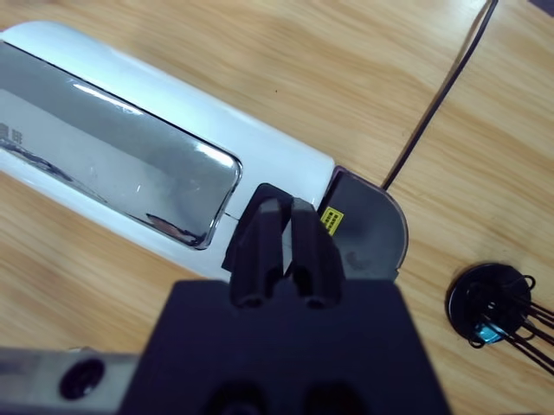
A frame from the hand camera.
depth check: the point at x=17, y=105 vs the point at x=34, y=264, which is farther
The point at x=34, y=264 lies farther out.
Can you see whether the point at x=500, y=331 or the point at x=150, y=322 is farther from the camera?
The point at x=150, y=322 is deeper.
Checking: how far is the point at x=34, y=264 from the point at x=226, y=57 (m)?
About 0.402 m.
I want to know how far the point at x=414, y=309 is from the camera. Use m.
Somewhere near 0.349 m.
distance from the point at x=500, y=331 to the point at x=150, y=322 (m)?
Somewhere around 0.452 m.
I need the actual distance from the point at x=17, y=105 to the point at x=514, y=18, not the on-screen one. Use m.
Somewhere around 0.490 m.
